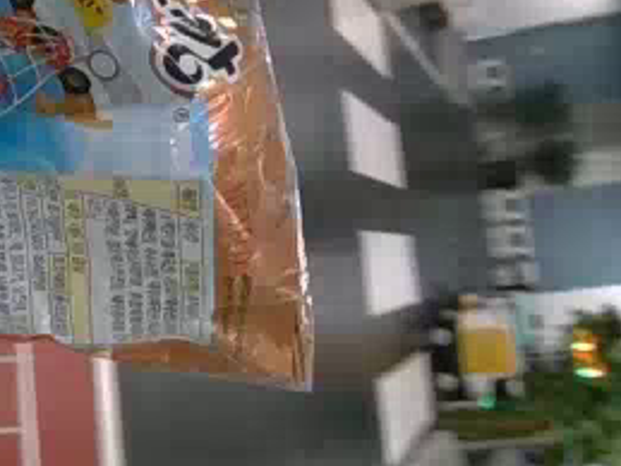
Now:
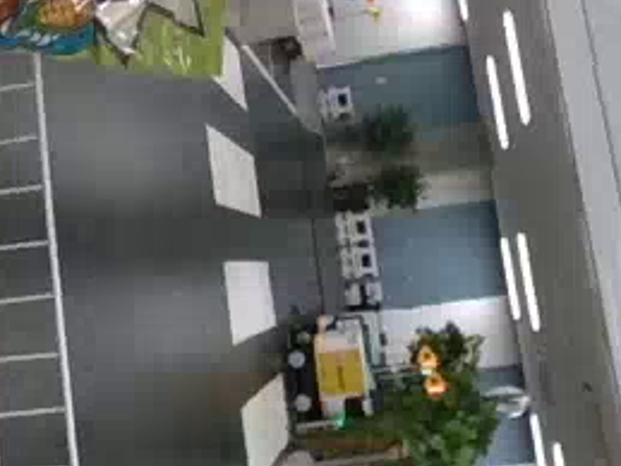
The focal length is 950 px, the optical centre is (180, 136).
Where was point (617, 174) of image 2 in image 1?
out of view
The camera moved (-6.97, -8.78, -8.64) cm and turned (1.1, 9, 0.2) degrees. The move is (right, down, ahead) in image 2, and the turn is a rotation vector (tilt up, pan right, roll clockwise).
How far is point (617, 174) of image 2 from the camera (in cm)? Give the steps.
Same point in image 1: out of view, so can't triangulate
Depth ≈ 40.7 cm
